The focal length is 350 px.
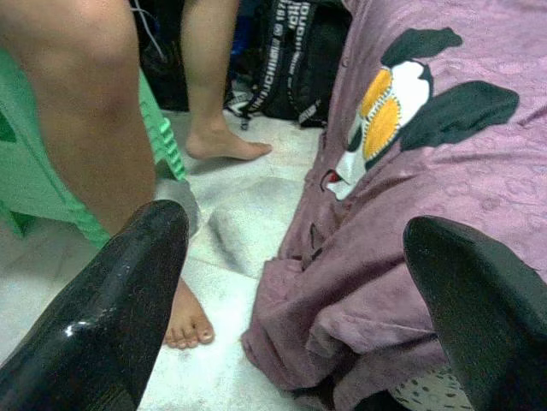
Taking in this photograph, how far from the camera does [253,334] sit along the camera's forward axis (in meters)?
0.587

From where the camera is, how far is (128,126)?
0.408 m

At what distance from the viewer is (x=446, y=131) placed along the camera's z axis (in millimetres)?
295

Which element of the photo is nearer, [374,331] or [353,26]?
[374,331]

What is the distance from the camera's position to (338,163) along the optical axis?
0.477 m

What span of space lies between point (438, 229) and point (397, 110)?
318 millimetres

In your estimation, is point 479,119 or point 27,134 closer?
point 479,119

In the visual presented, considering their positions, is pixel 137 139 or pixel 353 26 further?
pixel 353 26

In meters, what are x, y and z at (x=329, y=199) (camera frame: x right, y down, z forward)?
(0.075, -0.008, 0.484)

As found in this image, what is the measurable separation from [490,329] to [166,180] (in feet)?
3.029

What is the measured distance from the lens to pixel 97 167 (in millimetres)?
412

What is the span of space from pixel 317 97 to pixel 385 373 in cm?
91.1

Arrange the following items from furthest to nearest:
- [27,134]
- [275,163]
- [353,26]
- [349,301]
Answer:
[275,163] → [353,26] → [27,134] → [349,301]

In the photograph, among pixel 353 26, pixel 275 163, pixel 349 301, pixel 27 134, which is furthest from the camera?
pixel 275 163

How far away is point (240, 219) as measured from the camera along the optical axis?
2.702ft

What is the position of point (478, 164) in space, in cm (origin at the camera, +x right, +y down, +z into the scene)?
(14.0, -2.8, 23.9)

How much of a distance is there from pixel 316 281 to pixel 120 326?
25.9 cm

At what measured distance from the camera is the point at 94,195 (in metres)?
0.447

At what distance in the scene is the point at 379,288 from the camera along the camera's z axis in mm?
221

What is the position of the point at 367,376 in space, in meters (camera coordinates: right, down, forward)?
(0.068, 0.126, 0.255)

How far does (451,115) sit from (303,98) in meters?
0.778

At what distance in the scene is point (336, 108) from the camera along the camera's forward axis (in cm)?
77.8

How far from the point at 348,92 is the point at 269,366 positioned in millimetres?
497
